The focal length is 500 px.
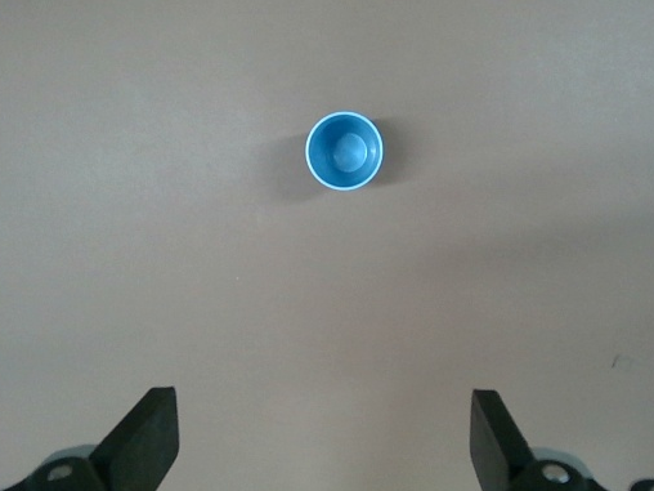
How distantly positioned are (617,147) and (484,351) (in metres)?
0.305

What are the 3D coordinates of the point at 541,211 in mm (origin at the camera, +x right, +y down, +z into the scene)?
(269, -42, 609)

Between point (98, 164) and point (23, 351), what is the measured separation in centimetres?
26.1

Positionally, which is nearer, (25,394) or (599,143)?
(599,143)

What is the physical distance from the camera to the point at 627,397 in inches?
24.99

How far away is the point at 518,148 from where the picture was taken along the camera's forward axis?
1.967 ft

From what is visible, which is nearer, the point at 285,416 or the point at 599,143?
the point at 599,143

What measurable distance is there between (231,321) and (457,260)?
297 millimetres

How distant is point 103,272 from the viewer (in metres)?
0.643

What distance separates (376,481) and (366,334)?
0.204m

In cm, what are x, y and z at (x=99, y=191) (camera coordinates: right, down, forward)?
(-28.0, -6.7, 62.9)

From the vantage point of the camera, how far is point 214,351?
65.3 cm

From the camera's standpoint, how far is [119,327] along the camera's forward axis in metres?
0.653

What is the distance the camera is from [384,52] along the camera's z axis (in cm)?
58.8

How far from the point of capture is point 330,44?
1.938 feet

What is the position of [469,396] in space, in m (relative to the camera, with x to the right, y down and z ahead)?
(0.186, 0.196, 0.644)

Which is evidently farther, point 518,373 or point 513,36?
point 518,373

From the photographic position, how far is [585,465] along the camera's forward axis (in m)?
0.648

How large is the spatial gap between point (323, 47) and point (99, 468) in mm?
555

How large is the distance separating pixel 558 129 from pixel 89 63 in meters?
0.576

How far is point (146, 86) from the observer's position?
0.608 m
